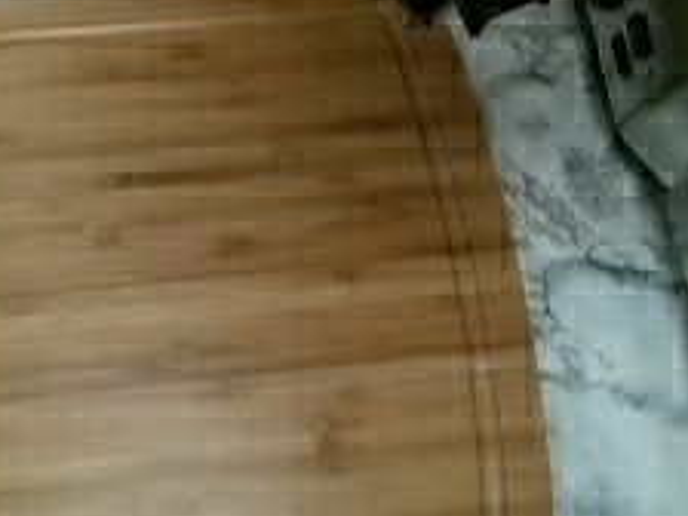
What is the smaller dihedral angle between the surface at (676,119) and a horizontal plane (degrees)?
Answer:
roughly 87°
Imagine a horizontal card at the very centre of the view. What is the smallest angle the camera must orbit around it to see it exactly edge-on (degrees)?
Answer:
roughly 75°
